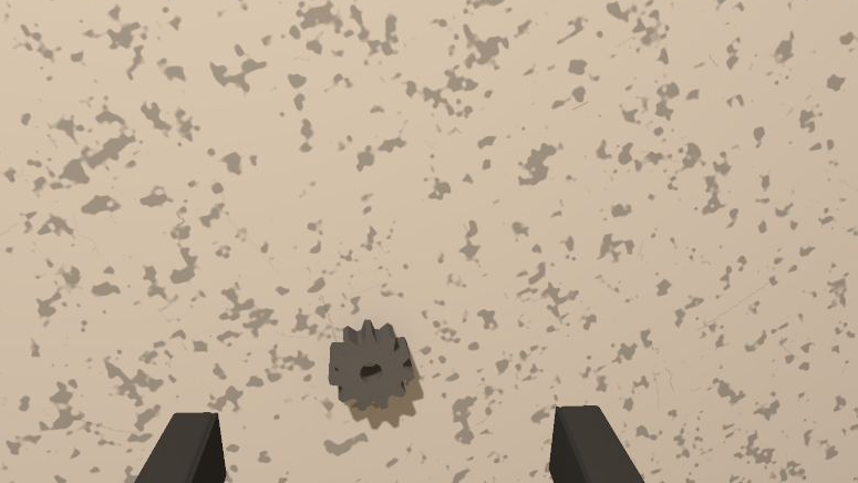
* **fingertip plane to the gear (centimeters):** 3
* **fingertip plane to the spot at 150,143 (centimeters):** 4
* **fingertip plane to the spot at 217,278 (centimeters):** 4
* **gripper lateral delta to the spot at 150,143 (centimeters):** 5 to the left
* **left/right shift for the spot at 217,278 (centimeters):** 4 to the left
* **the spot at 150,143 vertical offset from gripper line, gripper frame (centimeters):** 5 up
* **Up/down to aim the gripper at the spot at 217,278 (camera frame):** up
